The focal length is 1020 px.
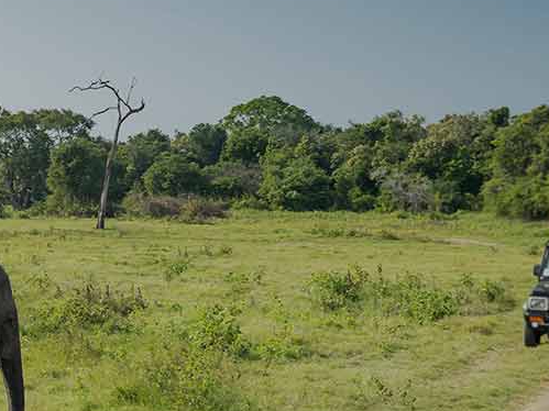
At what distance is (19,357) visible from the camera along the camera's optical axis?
392 inches

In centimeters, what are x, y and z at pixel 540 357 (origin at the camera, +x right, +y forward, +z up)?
(441, 1828, -262)

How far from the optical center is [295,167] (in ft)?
229

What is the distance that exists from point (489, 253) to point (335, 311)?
17.9m

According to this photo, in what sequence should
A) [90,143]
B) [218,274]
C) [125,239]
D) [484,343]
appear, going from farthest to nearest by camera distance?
[90,143] > [125,239] > [218,274] > [484,343]

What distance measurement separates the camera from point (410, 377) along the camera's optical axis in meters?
16.0

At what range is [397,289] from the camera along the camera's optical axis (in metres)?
24.7

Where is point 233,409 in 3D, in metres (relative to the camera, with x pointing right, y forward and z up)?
(-0.55, 12.98, -2.61)

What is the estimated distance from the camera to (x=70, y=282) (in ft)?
84.8

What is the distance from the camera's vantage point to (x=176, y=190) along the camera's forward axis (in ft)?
228

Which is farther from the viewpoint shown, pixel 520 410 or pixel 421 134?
pixel 421 134

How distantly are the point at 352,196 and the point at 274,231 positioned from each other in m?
21.4

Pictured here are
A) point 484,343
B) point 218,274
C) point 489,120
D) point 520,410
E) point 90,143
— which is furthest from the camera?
point 489,120

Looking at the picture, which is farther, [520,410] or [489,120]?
[489,120]

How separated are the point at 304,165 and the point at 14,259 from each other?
4014 cm

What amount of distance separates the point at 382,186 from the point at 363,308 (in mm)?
46372

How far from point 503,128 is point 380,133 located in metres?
9.19

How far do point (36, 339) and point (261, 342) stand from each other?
390cm

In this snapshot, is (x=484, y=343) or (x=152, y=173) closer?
(x=484, y=343)

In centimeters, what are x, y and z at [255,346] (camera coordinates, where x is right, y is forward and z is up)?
(-38, 1765, -244)

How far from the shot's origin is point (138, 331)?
18.8 m

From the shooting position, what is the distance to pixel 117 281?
87.9 feet

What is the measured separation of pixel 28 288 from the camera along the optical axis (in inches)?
909
